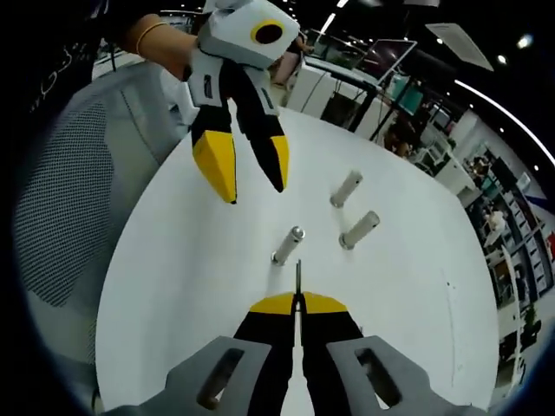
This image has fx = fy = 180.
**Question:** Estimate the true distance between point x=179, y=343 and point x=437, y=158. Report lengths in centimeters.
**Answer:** approx. 405.9 centimeters

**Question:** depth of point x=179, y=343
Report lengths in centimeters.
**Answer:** approx. 11.4 centimeters

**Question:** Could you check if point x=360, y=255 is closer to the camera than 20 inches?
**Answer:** yes

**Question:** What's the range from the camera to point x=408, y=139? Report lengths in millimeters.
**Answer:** approx. 1684 millimeters

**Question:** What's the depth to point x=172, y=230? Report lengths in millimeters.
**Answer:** approx. 179 millimeters

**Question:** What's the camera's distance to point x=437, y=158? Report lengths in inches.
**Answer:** approx. 102.4 inches

